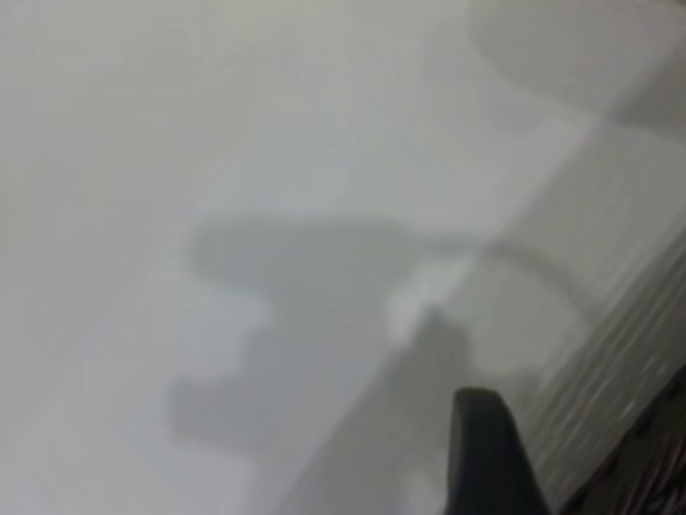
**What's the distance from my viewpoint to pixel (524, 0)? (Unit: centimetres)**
about 33.1 cm

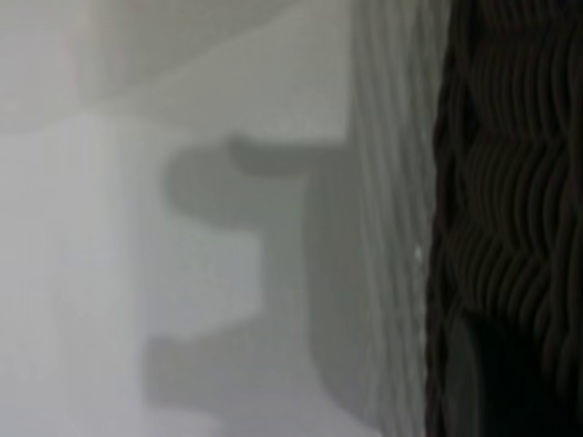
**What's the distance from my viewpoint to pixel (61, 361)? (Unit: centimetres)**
about 20.4 cm

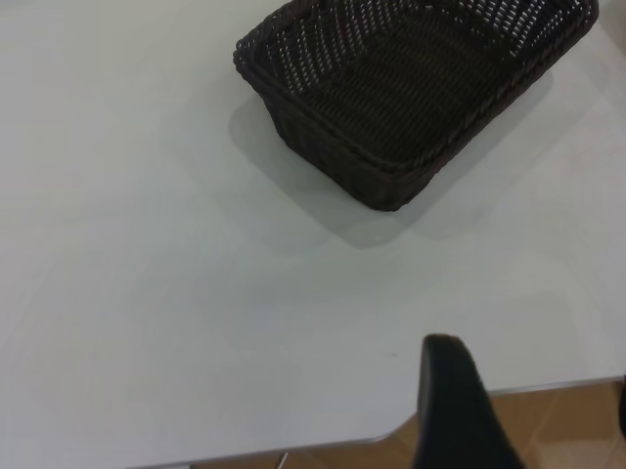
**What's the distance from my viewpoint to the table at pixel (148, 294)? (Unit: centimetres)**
about 49.3 cm

